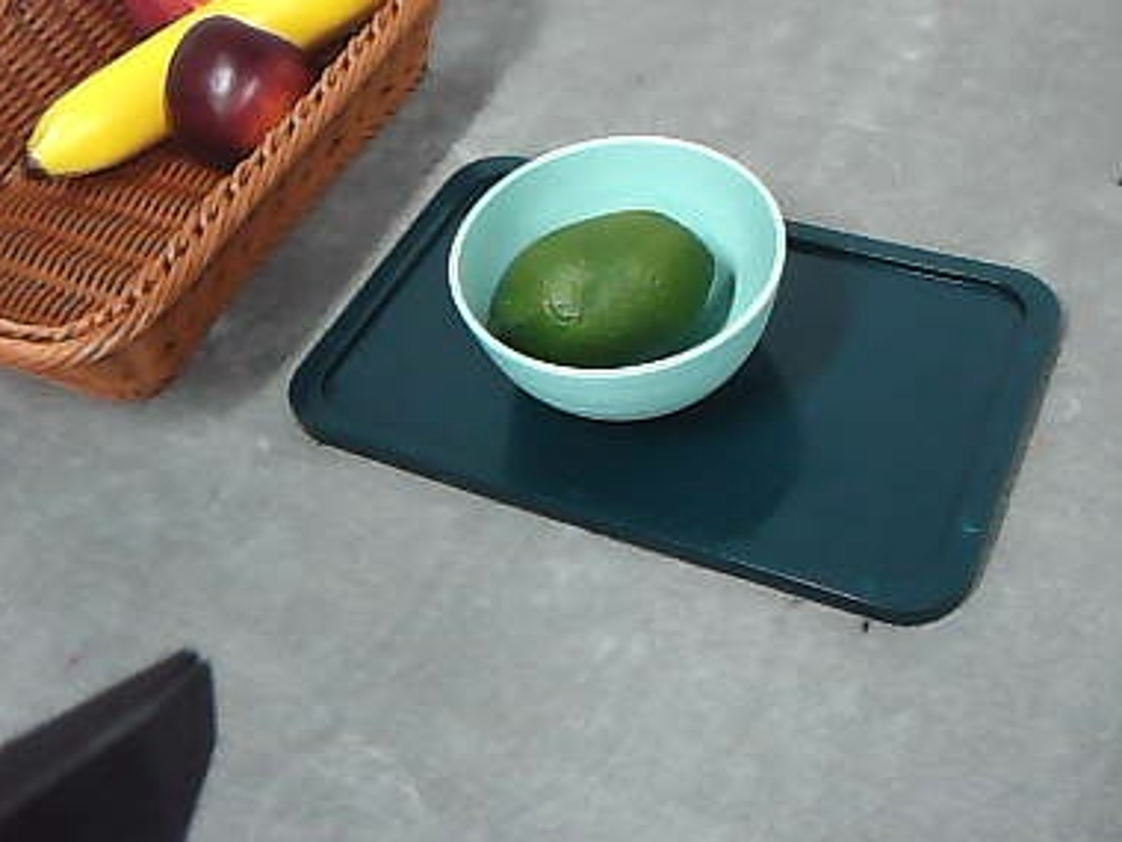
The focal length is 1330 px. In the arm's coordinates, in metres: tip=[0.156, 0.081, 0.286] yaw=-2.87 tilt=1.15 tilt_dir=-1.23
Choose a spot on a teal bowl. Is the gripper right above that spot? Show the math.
Teal bowl: pixel (529, 356)
Spot straight below the gripper: below the image
Gap right in the image ~ -0.093 m
Gap up in the image ~ 0.266 m
Image right, in the arm's axes = (cos(yaw), sin(yaw)) = (cos(-2.87), sin(-2.87)) = (-0.963, -0.268)
Image up, in the arm's axes = (-sin(yaw), cos(yaw)) = (0.268, -0.963)
Move = gap right * image right + gap up * image up = -0.093 * (-0.963, -0.268) + 0.266 * (0.268, -0.963) = (0.161, -0.231) m
Goal = tip + move = (0.156, 0.081) + (0.161, -0.231) = (0.317, -0.150) m
Length of the move = sqrt(0.161**2 + (-0.231)**2) = 0.282 m
Lined up (within 0.02 m)? 0.282 >= 0.02, so no
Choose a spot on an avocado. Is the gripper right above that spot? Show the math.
Avocado: pixel (600, 285)
Spot straight below the gripper: below the image
Gap right in the image ~ -0.066 m
Gap up in the image ~ 0.282 m
Image right, in the arm's axes = (cos(yaw), sin(yaw)) = (cos(-2.87), sin(-2.87)) = (-0.963, -0.268)
Image up, in the arm's axes = (-sin(yaw), cos(yaw)) = (0.268, -0.963)
Move = gap right * image right + gap up * image up = -0.066 * (-0.963, -0.268) + 0.282 * (0.268, -0.963) = (0.139, -0.254) m
Goal = tip + move = (0.156, 0.081) + (0.139, -0.254) = (0.295, -0.173) m
Length of the move = sqrt(0.139**2 + (-0.254)**2) = 0.290 m
Lined up (within 0.02 m)? 0.290 >= 0.02, so no
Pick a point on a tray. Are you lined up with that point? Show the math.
Tray: pixel (904, 459)
Spot straight below the gripper: below the image
Gap right in the image ~ 0.035 m
Gap up in the image ~ 0.244 m
Image right, in the arm's axes = (cos(yaw), sin(yaw)) = (cos(-2.87), sin(-2.87)) = (-0.963, -0.268)
Image up, in the arm's axes = (-sin(yaw), cos(yaw)) = (0.268, -0.963)
Move = gap right * image right + gap up * image up = 0.035 * (-0.963, -0.268) + 0.244 * (0.268, -0.963) = (0.032, -0.244) m
Goal = tip + move = (0.156, 0.081) + (0.032, -0.244) = (0.188, -0.163) m
Length of the move = sqrt(0.032**2 + (-0.244)**2) = 0.246 m
Lined up (within 0.02 m)? 0.246 >= 0.02, so no
